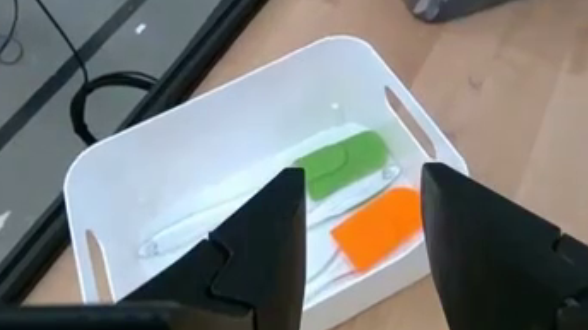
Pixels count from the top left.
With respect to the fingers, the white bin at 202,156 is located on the left.
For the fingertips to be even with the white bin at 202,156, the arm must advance 9 inches.
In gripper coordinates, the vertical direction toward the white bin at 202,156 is down.
